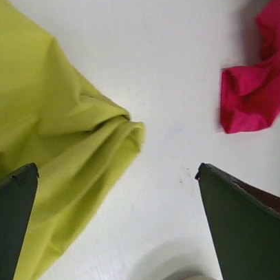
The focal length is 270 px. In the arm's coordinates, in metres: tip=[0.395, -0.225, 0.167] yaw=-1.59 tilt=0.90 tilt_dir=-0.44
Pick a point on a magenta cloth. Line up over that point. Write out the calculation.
Magenta cloth: at (278, 64)
Spot straight below the gripper: (77, 153)
Gap right in the image ≈ 0.284 m
Gap up in the image ≈ 0.094 m
Image right, in the arm's axes = (cos(yaw), sin(yaw)) = (cos(-1.59), sin(-1.59)) = (-0.019, -1.000)
Image up, in the arm's axes = (-sin(yaw), cos(yaw)) = (1.000, -0.019)
Move = gap right × image right + gap up × image up = 0.284 × (-0.019, -1.000) + 0.094 × (1.000, -0.019) = (0.089, -0.286) m
Goal = tip + move = (0.395, -0.225) + (0.089, -0.286) = (0.484, -0.511) m
Distance to move = √(0.089² + (-0.286)²) = 0.300 m
Already lined up (within 0.02 m)? 0.300 ≥ 0.02, so no
